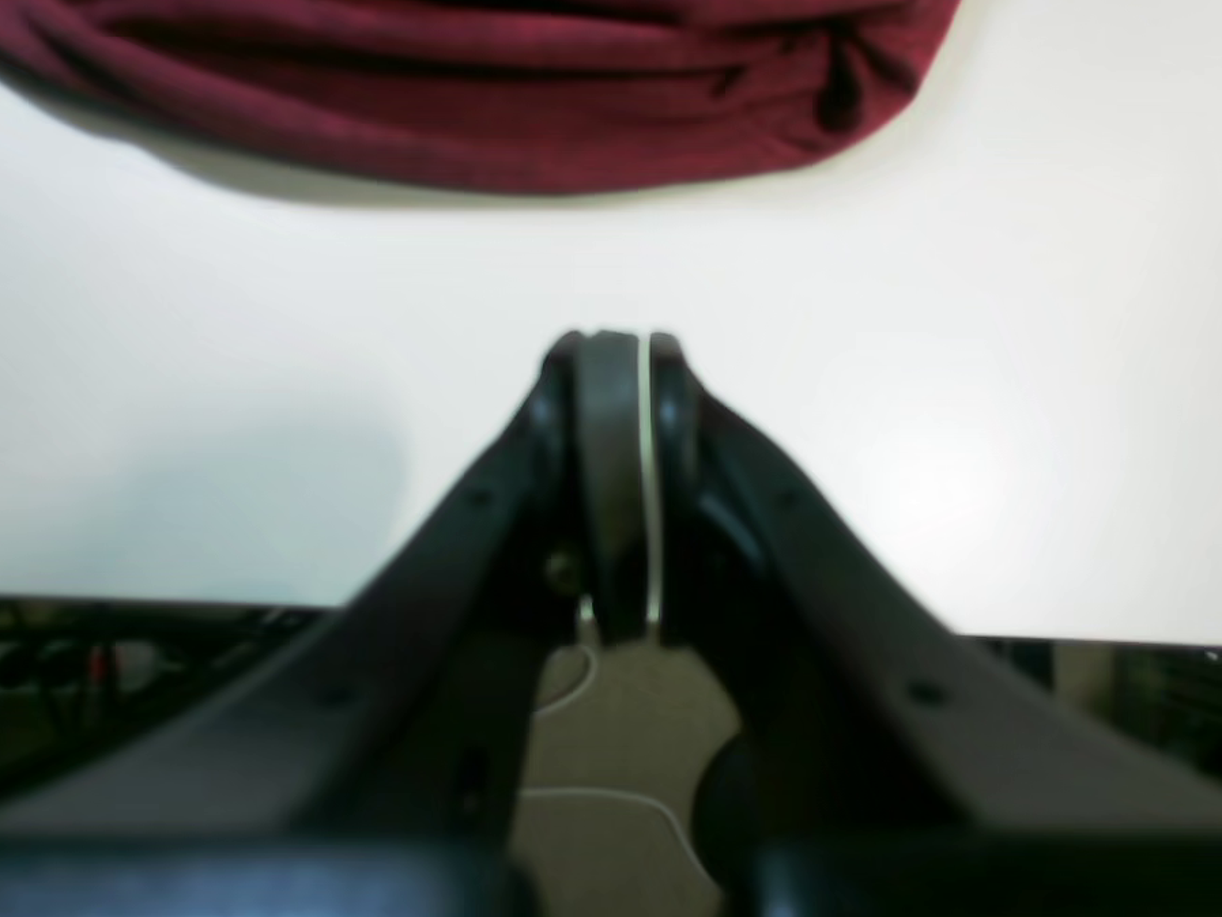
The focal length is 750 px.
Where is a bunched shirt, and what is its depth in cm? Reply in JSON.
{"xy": [475, 74], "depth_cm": 17.0}
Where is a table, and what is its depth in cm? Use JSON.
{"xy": [1127, 359], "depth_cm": 19.6}
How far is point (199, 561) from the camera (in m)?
0.15
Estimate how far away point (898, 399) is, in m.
0.18
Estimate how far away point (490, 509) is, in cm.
8.2
